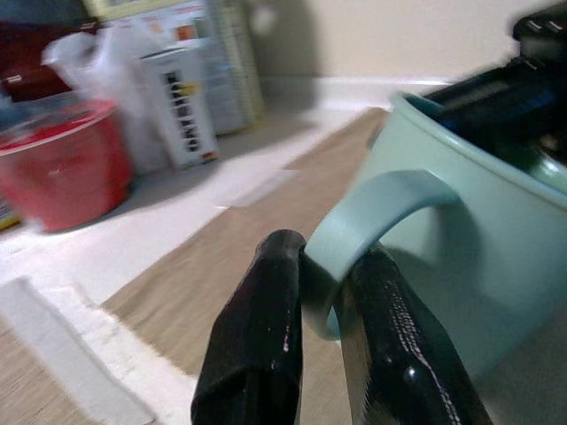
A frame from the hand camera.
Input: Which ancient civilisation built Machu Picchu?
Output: The Inca
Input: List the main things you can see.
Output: Pale green mug, black gripper fingers, red container, white box, plastic bag, tape
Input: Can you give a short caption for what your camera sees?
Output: A black gripper closes around the handle of a mug on a cluttered tabletop.
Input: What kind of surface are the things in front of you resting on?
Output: They are on a white surface partly covered with brown paper or card held down with tape.
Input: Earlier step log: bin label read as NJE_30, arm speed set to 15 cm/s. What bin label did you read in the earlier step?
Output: NJE_30
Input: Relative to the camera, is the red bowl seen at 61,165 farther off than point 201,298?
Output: yes
